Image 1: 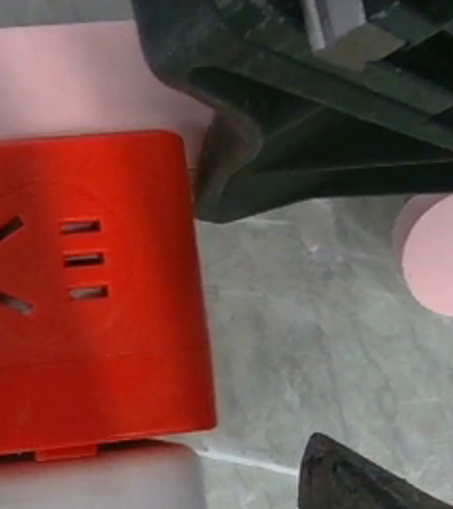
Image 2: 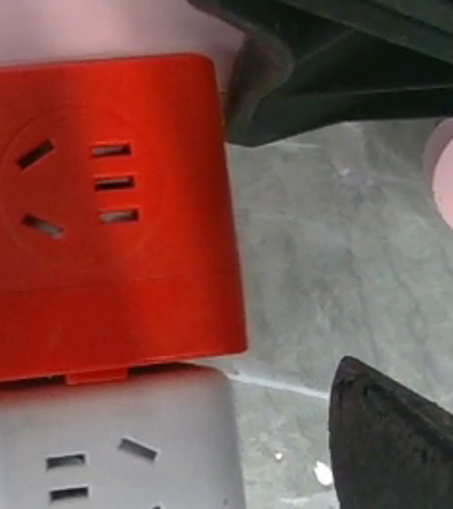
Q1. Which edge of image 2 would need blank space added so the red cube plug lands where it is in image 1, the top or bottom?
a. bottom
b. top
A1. b

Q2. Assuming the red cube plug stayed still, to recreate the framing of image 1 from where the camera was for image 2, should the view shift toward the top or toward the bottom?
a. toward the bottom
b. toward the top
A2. b

